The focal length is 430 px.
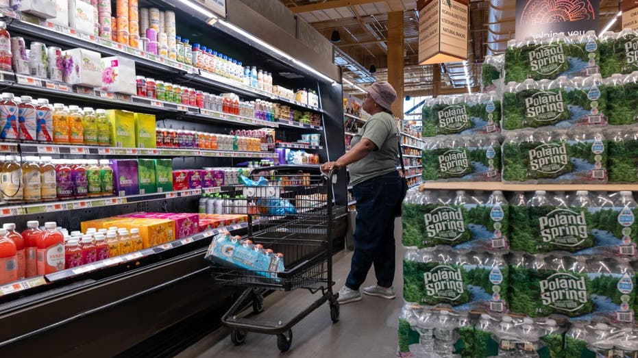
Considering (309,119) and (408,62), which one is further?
(408,62)

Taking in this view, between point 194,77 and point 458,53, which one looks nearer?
point 194,77

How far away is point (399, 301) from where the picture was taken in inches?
144

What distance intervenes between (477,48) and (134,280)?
16406 millimetres

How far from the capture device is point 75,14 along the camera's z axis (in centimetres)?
239

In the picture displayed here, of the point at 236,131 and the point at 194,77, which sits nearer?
the point at 194,77

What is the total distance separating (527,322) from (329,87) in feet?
14.2

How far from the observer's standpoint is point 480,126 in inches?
84.8

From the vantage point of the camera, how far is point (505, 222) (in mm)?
1983

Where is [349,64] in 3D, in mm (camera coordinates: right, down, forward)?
(1071, -3974, 14836)

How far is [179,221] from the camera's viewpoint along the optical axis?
2941 millimetres

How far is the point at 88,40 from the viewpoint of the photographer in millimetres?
2447

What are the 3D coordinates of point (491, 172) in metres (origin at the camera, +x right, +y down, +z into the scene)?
(0.86, -0.03, 2.13)

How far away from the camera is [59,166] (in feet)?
7.68

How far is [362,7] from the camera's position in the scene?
10.1 m

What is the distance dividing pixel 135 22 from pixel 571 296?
9.81 feet

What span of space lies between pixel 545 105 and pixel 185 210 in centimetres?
293

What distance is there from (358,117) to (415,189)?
4.60 meters

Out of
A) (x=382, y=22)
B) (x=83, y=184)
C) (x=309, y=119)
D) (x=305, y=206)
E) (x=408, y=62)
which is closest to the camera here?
(x=83, y=184)

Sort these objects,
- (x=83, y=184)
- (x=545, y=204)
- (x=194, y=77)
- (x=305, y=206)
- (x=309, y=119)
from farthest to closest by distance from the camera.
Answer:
1. (x=309, y=119)
2. (x=194, y=77)
3. (x=305, y=206)
4. (x=83, y=184)
5. (x=545, y=204)

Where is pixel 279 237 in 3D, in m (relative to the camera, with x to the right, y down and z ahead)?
(-0.30, 0.44, 3.19)

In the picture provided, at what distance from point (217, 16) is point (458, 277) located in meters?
2.50

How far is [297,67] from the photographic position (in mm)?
4949
